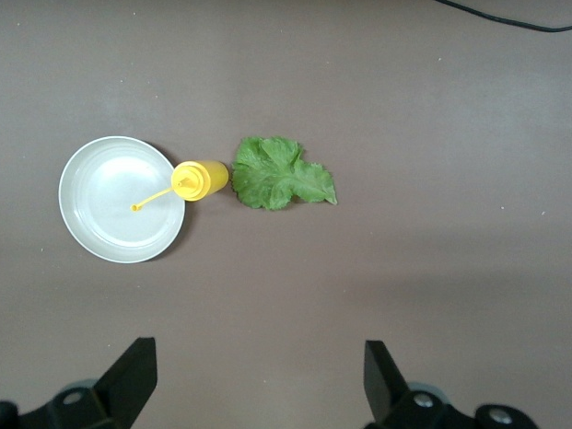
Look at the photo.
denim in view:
no
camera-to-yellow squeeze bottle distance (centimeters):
41.8
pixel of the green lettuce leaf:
<279, 174>
